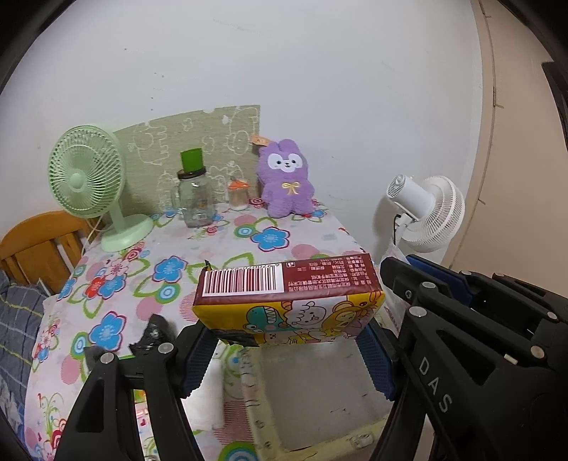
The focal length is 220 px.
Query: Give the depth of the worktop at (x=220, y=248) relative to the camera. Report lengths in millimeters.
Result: ~436 mm
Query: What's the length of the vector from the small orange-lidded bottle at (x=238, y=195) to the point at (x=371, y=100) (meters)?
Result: ~0.52 m
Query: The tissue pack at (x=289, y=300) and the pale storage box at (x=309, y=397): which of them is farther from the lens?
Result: the pale storage box
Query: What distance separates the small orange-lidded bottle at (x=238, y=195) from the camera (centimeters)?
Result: ~55 cm
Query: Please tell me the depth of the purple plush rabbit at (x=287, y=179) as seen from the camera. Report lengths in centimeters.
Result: ~52 cm
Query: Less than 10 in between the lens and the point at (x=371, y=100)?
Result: no
